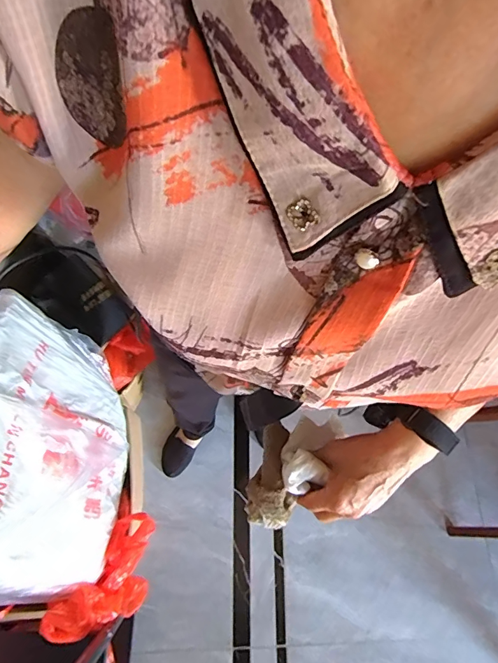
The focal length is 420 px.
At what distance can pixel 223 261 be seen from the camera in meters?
0.20

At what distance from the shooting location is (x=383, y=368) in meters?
0.23

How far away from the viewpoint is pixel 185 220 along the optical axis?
7.65 inches

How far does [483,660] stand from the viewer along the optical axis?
3.902 feet

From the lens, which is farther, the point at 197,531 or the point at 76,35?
the point at 197,531

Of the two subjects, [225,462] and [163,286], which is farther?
[225,462]

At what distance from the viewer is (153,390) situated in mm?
1349

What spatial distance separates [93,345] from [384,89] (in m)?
0.94

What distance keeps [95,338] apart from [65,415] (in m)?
0.29

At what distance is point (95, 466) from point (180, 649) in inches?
27.68

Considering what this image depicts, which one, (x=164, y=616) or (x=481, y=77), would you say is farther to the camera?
(x=164, y=616)

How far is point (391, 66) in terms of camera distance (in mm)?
131

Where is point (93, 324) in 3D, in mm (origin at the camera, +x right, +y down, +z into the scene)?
(-371, -16, 1006)

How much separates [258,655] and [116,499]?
2.137 ft

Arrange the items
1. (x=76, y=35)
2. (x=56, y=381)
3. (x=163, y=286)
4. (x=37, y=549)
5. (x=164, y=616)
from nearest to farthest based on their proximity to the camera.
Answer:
(x=76, y=35) → (x=163, y=286) → (x=37, y=549) → (x=56, y=381) → (x=164, y=616)

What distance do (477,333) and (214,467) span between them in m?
1.21

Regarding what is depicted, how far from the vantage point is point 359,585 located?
4.056ft

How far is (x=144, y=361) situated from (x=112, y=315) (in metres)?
0.15

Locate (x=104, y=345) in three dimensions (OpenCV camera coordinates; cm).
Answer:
(-35.0, 3.3, 102.0)

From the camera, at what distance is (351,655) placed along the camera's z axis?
45.72 inches

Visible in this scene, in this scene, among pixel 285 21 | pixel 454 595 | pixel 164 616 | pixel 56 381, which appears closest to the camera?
pixel 285 21

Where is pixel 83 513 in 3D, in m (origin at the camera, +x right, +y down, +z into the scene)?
(-0.306, 0.337, 0.776)

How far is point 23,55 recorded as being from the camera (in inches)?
6.37
